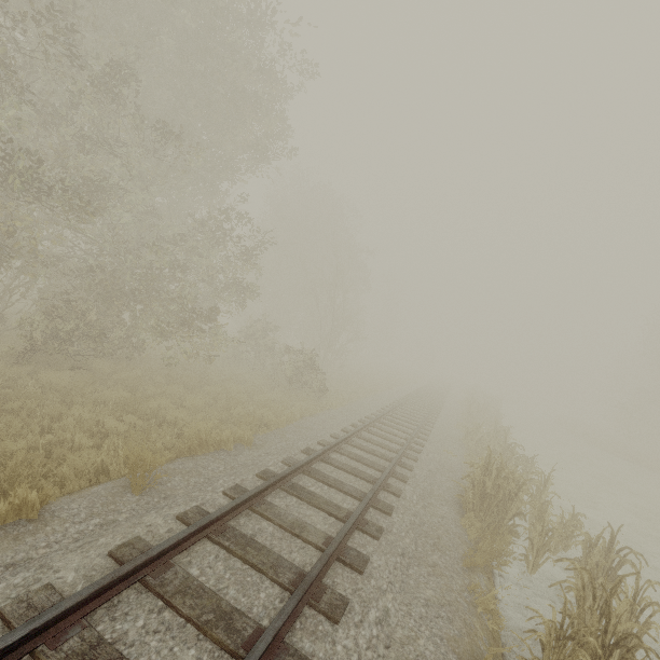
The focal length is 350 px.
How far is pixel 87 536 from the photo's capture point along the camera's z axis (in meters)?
4.19

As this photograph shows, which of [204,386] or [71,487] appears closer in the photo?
[71,487]

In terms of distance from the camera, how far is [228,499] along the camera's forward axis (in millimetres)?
5592

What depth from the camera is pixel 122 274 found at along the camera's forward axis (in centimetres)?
1191

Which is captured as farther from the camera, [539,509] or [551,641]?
[539,509]

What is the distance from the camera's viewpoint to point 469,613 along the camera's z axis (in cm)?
507

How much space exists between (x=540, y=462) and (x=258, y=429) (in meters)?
18.3

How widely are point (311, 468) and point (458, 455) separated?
7.88m

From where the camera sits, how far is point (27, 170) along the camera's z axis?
6.98 metres

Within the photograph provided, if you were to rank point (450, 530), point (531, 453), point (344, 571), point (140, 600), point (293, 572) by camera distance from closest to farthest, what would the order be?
point (140, 600) < point (293, 572) < point (344, 571) < point (450, 530) < point (531, 453)

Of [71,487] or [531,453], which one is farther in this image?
[531,453]

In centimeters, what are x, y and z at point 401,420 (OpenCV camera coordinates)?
(318, 402, 1544)

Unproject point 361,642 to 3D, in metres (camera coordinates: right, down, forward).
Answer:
(0.34, 3.40, 3.79)

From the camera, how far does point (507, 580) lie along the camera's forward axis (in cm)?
717

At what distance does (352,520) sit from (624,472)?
28.4 metres

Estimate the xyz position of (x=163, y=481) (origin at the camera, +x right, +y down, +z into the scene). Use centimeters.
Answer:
(-282, 257, 582)

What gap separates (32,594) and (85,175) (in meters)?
9.91

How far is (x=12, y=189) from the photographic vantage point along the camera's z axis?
7.57m

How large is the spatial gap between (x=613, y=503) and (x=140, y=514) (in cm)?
2002

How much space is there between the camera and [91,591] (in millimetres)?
3132

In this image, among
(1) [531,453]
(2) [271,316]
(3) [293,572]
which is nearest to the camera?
(3) [293,572]

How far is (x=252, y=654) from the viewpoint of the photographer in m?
3.02
